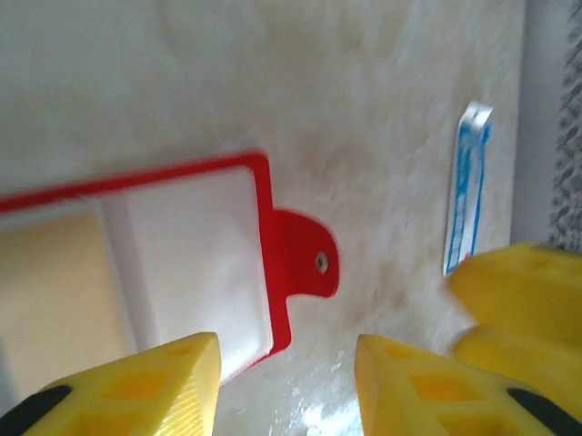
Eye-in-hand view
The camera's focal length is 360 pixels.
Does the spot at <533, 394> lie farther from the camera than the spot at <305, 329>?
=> No
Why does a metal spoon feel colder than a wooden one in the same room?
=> Metal conducts heat away from your hand faster than wood does.
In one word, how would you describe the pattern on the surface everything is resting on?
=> Mottled
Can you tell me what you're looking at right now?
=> I see a red-edged item with a white and tan interior and a rounded tab with a hole, lying on a mottled beige surface near a slim blue and white item, with yellow gripper fingers in the foreground.
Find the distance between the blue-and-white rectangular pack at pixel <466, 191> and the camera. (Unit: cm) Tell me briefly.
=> I'd estimate 38.1 cm.
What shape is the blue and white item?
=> A long, thin rectangle
